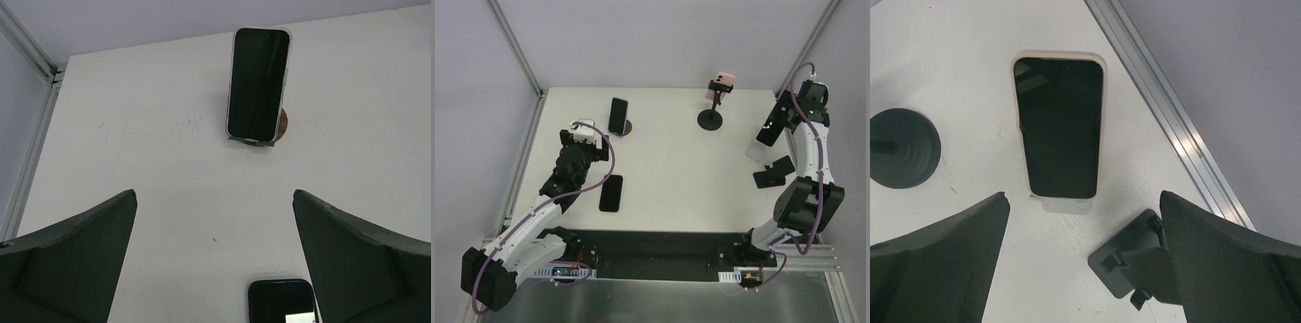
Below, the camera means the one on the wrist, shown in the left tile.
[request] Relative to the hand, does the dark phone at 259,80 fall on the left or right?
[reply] right
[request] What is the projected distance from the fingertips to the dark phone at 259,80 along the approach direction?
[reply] approx. 229 mm
